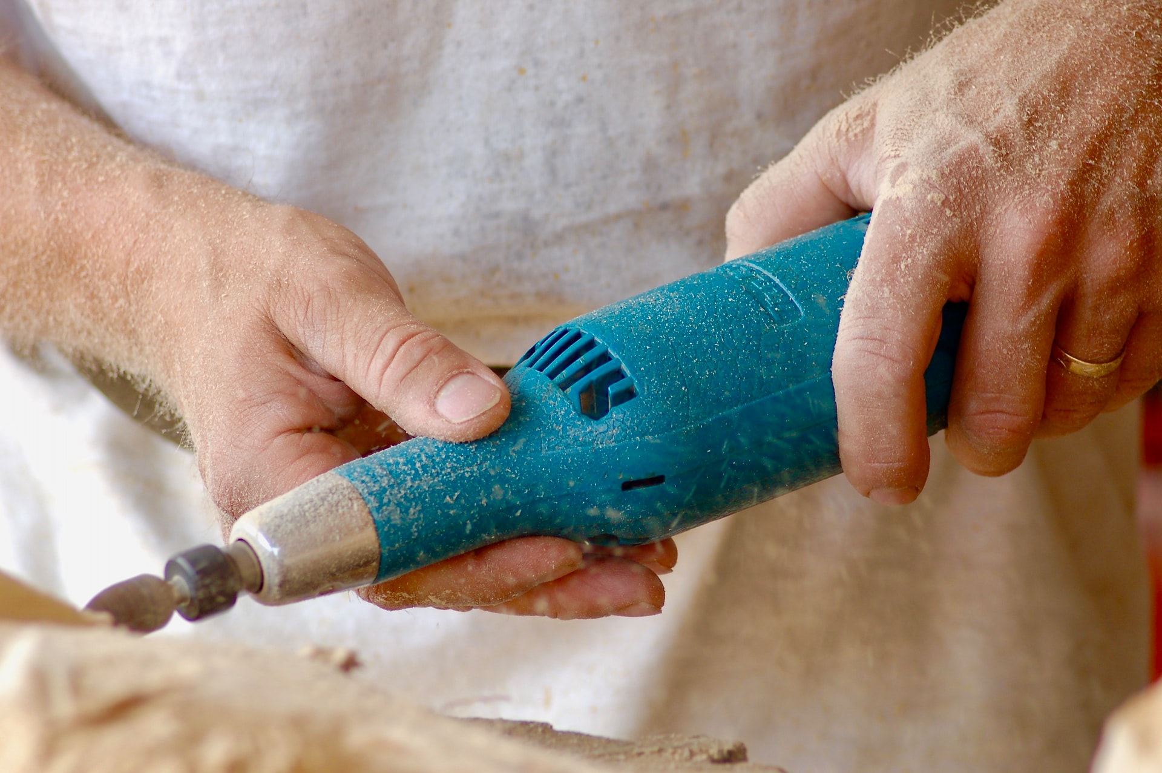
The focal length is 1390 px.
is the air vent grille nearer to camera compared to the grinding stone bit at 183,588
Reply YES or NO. NO.
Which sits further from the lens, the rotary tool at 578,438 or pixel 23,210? pixel 23,210
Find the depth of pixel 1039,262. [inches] 14.2
